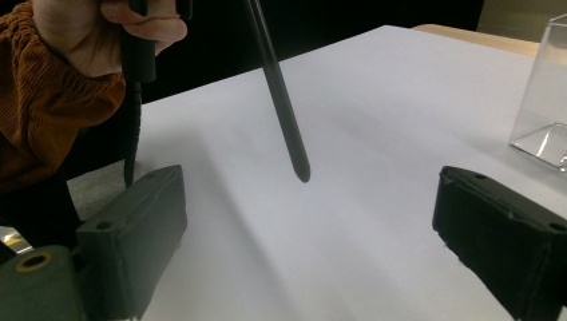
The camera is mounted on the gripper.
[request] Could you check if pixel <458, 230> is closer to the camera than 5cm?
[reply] no
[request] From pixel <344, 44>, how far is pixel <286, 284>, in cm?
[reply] 46.5cm
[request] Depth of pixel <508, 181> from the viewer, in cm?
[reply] 22.0cm
